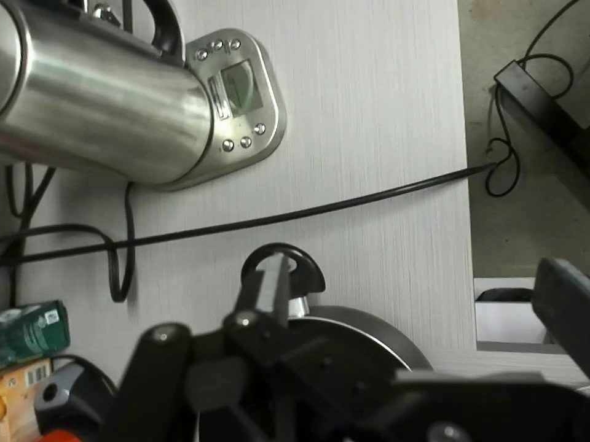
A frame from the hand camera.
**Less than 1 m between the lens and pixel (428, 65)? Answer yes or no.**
yes

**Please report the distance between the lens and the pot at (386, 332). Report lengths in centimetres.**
40.5 cm

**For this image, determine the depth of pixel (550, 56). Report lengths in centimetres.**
130.2 cm

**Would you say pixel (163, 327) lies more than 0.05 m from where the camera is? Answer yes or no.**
yes

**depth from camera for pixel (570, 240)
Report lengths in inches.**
51.7 in

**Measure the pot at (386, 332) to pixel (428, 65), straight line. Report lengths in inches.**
11.6 in

